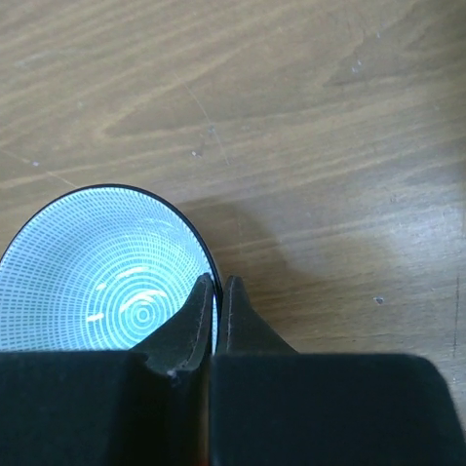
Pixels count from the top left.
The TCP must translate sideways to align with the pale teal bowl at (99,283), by six centimetres to the left.
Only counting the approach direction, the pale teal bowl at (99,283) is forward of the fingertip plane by two centimetres.
